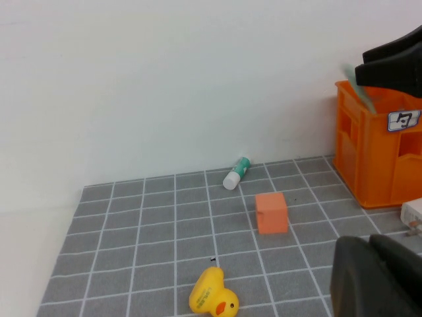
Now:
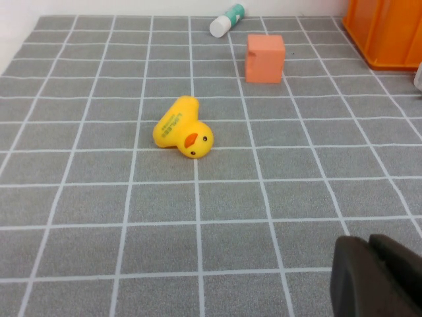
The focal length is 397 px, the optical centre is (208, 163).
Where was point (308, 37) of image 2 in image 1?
[306, 180]
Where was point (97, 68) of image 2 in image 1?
[136, 235]
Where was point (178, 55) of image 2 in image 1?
[200, 213]
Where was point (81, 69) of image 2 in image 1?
[123, 238]
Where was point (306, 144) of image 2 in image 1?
[317, 294]
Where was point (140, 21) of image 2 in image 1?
[165, 181]
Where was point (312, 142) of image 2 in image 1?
[321, 292]
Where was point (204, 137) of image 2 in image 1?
[231, 304]
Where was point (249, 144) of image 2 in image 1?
[269, 300]
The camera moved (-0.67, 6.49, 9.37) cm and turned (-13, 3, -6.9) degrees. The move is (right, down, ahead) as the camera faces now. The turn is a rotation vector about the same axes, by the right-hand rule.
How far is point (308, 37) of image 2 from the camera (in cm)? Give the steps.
Same point in image 1: (306, 180)
Lens distortion: small
Without the rotation = (306, 180) rotated by (13, -3, 6.9) degrees = (288, 100)
Disparity in y = 100 - 37 = 63 px
Pixels from centre = 100 - 163 = -63 px
Depth = (focal length × move down - pixels from centre × move ahead) / disparity = (397 × 6.49 - (-63) × 9.37) / 63 = (2576.53 - (-590.31)) / 63 = 3166.84 / 63 = 50.3 cm
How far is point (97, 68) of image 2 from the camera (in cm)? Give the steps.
Same point in image 1: (136, 235)
Lens distortion: small
Without the rotation = (136, 235) rotated by (13, -3, 6.9) degrees = (113, 134)
Disparity in y = 134 - 68 = 66 px
Pixels from centre = 134 - 163 = -29 px
Depth = (focal length × move down - pixels from centre × move ahead) / disparity = (397 × 6.49 - (-29) × 9.37) / 66 = (2576.53 - (-271.73)) / 66 = 2848.26 / 66 = 43.2 cm
